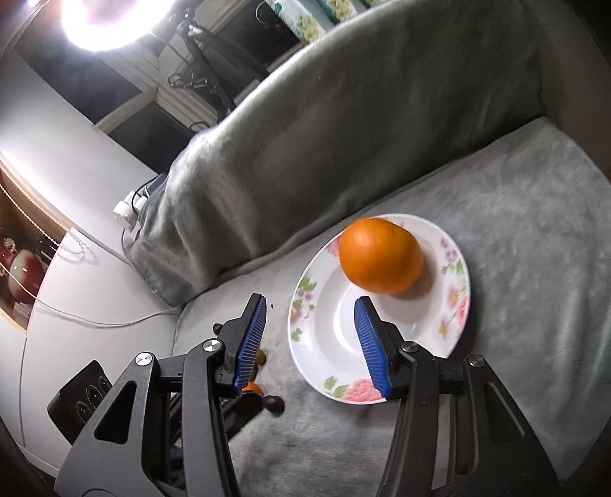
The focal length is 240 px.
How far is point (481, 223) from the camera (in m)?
0.175
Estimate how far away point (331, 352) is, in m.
0.209
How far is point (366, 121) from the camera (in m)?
0.213
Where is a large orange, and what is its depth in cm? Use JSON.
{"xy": [380, 256], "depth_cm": 16.4}
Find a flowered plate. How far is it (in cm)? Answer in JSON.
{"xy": [429, 314], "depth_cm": 16.4}
